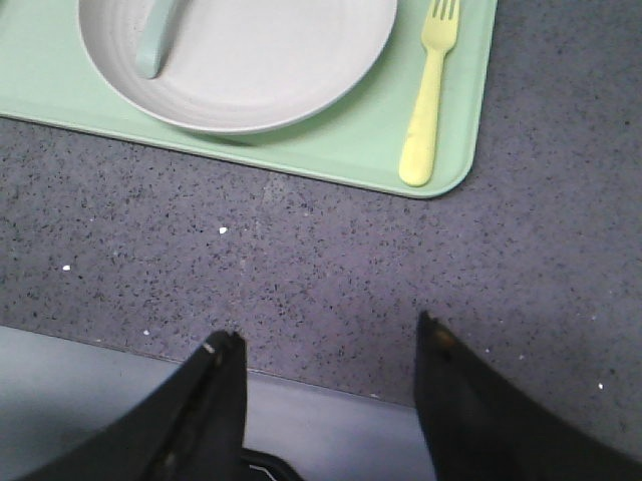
What depth does the camera see the spot at pixel x=616, y=83 at? Answer: About 355 millimeters
Would the spot at pixel x=458, y=26 be more than 800 millimeters from the camera in this shot? Answer: Nope
please estimate depth for the spot at pixel x=292, y=54 Answer: About 366 millimeters
Report the depth value at the spot at pixel x=204, y=74. Answer: About 362 millimeters
Can you tell how far the spot at pixel x=223, y=67 is from the camera? Answer: About 363 millimeters
Q: distance between the spot at pixel x=223, y=67 and the spot at pixel x=292, y=54? Answer: About 52 millimeters
Report the point-to-point distance between the spot at pixel x=616, y=83 and the spot at pixel x=458, y=26. Answer: About 119 millimeters
